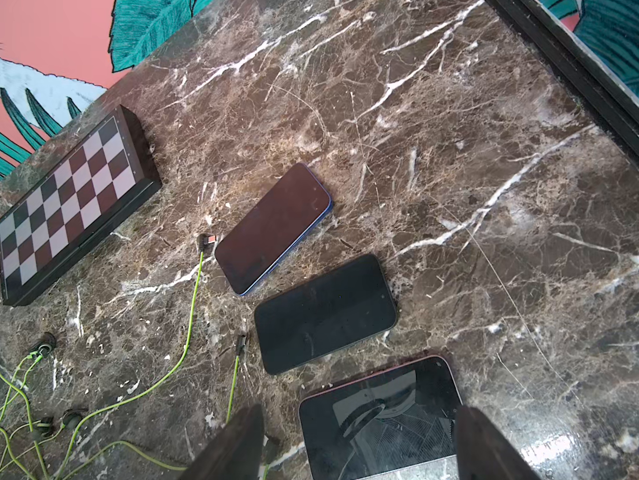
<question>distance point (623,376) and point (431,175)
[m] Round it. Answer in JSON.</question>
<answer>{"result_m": 0.22}</answer>
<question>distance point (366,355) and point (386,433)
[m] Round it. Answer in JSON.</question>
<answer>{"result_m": 0.06}</answer>
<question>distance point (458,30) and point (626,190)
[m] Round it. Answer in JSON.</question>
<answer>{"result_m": 0.22}</answer>
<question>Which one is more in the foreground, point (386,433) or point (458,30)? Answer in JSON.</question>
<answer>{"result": "point (386,433)"}</answer>
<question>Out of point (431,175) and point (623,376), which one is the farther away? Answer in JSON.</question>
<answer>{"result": "point (431,175)"}</answer>
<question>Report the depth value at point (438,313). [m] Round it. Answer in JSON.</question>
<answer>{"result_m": 0.25}</answer>
